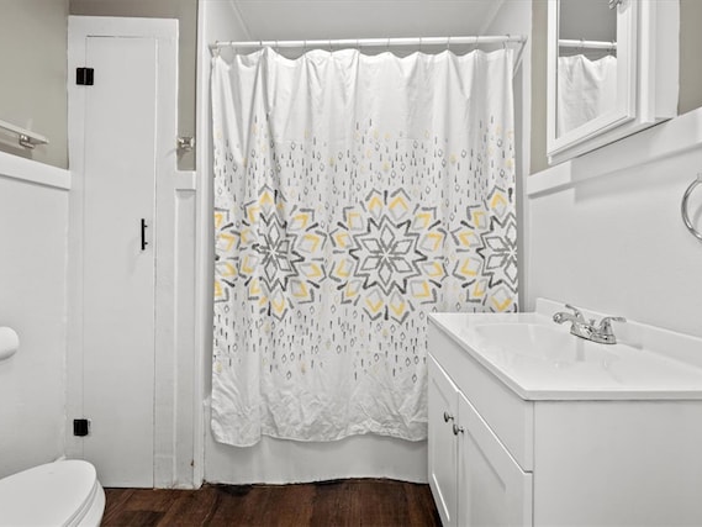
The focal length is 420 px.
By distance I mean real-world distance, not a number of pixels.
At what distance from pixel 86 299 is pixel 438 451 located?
5.37 feet

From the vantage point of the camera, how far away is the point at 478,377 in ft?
3.56

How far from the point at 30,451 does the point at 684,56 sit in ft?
8.31

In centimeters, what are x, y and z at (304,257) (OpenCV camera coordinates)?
(-22, -3, 196)

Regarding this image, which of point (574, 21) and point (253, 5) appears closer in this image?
point (574, 21)

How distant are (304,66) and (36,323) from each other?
1.58 m

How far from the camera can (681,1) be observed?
1011mm

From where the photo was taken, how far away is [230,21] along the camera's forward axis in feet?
7.30

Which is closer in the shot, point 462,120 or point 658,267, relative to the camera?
point 658,267

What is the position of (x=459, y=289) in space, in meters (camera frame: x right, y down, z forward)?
(0.49, 0.12, 1.91)

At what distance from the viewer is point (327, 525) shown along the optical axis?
5.52ft

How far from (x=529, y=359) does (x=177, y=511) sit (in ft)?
5.27

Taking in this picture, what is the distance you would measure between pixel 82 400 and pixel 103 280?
1.79 feet

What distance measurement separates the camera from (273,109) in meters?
1.95

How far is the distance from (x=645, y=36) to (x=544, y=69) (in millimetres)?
725

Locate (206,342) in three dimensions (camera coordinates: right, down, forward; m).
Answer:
(-0.68, 0.37, 2.00)

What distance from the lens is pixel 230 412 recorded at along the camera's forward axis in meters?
1.94

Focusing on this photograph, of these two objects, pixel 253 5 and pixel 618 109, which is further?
pixel 253 5

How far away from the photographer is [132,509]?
5.87 ft

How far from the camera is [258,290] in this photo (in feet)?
6.33

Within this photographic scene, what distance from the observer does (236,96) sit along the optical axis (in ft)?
6.50

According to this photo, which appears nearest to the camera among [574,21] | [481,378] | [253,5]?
[481,378]

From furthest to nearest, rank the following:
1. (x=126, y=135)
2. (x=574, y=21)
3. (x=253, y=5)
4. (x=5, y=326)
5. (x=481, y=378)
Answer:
(x=253, y=5) > (x=126, y=135) > (x=5, y=326) > (x=574, y=21) > (x=481, y=378)
